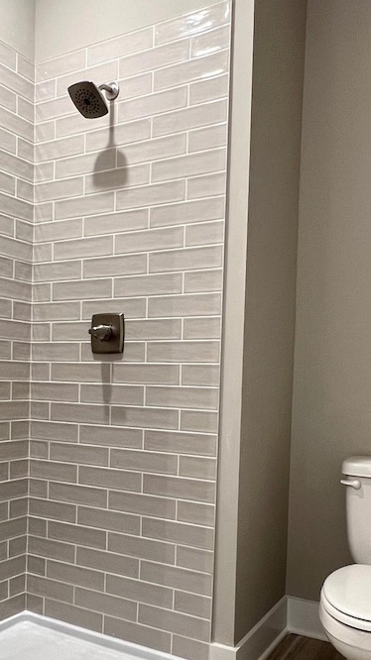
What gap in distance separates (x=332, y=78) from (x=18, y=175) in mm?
1284

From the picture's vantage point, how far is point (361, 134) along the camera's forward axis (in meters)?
2.44

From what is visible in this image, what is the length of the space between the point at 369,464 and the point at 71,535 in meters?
1.18

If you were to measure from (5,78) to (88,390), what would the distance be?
1.22 m

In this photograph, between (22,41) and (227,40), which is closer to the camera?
(227,40)

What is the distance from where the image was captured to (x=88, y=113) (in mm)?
2303

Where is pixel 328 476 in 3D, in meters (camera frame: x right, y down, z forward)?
(0.57, 0.59, 2.38)

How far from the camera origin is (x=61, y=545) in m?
2.39

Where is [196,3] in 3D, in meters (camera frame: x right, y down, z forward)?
(0.04, -1.08, 2.21)

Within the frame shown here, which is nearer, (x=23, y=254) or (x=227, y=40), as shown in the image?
(x=227, y=40)

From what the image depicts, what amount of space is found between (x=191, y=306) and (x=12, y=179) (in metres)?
0.93

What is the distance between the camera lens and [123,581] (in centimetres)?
220

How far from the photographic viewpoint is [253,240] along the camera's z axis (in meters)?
2.10

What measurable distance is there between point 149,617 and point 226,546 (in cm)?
44

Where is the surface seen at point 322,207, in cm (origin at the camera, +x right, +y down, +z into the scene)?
(55, -47, 249)

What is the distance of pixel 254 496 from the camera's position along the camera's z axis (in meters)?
2.11

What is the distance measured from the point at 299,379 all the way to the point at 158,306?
0.69 meters

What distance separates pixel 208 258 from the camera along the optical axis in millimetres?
2104

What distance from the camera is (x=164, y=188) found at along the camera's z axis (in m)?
2.23

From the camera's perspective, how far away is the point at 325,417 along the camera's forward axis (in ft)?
7.90
